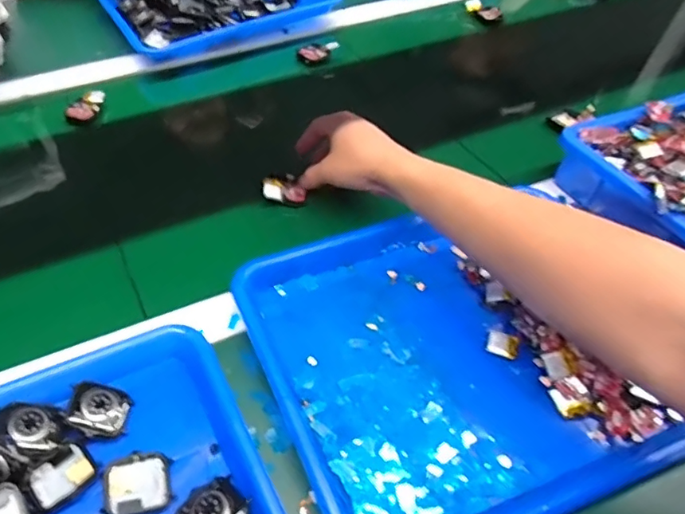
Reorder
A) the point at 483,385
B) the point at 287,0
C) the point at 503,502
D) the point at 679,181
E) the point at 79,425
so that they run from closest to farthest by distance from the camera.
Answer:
1. the point at 79,425
2. the point at 503,502
3. the point at 483,385
4. the point at 679,181
5. the point at 287,0

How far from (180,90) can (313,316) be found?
42.7 cm

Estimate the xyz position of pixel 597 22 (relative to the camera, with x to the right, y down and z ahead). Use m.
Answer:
(0.458, -0.437, 1.057)

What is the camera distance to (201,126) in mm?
1199

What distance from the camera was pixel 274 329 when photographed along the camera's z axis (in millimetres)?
432

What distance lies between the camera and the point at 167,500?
1.108 ft

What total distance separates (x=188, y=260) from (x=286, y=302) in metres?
0.160

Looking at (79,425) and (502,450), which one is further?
(502,450)

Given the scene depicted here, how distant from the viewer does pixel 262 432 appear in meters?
0.391

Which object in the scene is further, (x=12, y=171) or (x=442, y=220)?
(x=12, y=171)

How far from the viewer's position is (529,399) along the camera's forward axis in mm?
438

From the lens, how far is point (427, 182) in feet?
1.425

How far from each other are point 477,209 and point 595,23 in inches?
32.78

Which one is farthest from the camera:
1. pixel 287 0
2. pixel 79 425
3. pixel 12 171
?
pixel 287 0

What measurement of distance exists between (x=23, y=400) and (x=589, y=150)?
1.778 feet

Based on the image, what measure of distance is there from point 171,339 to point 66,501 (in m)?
0.128

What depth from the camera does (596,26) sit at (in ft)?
3.474

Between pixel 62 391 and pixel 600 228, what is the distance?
0.396 meters

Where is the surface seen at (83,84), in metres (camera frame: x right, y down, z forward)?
(-0.349, -0.233, 0.639)

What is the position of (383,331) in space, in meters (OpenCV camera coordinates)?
(0.029, 0.061, 0.450)

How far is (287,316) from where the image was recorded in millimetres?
444

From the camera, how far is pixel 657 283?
1.191ft

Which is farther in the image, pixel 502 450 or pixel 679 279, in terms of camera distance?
pixel 502 450
